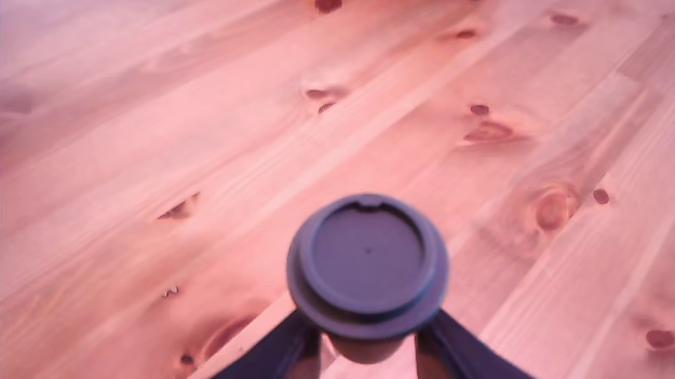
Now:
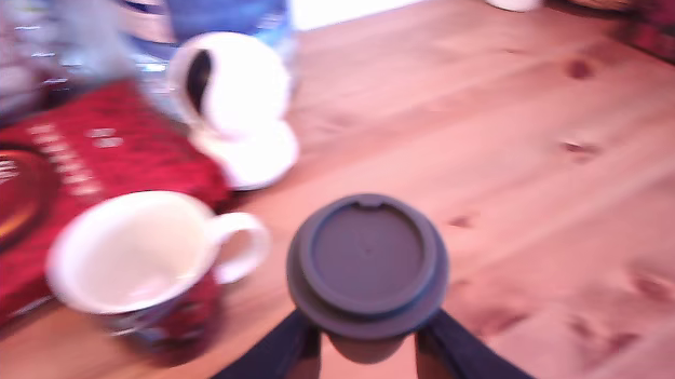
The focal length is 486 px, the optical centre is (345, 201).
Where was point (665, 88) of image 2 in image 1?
[417, 10]
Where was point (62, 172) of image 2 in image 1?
out of view
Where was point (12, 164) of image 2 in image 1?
out of view
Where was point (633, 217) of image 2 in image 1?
[380, 162]
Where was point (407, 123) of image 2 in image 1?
[115, 93]
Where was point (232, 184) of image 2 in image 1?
out of view
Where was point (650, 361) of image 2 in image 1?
hidden
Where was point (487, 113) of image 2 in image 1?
[219, 66]
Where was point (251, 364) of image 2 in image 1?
on the gripper
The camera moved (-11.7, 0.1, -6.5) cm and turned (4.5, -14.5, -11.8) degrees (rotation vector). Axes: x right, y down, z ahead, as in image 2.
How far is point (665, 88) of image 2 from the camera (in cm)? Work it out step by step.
Same point in image 1: (417, 10)
Lens distortion: small
Without the rotation = (417, 10) rotated by (-4.5, 14.5, 11.8) degrees = (583, 72)
Parallax in x = 583 − 665 = -82 px
Pixels from centre = 583 − 345 = 238 px
Depth = (focal length × move right − pixels from centre × move ahead) ÷ parallax = (486 × (-11.7) − 238 × (-6.5)) ÷ (-82) = (-5686.2 − (-1547)) ÷ (-82) = -4139.2 ÷ (-82) = 50.5 cm
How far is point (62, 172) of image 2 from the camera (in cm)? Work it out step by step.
Same point in image 1: out of view, so can't triangulate
Estimated depth ≈ 34.1 cm
